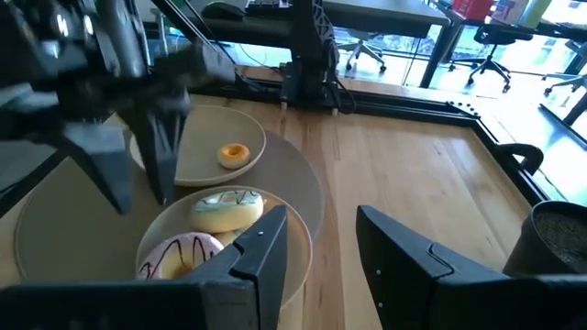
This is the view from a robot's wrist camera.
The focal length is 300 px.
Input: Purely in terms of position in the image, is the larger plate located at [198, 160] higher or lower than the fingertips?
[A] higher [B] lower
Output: [A] higher
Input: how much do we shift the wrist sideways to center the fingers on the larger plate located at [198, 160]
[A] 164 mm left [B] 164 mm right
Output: [A] 164 mm left
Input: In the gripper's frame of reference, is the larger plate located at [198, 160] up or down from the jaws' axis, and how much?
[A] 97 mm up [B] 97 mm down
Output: [B] 97 mm down
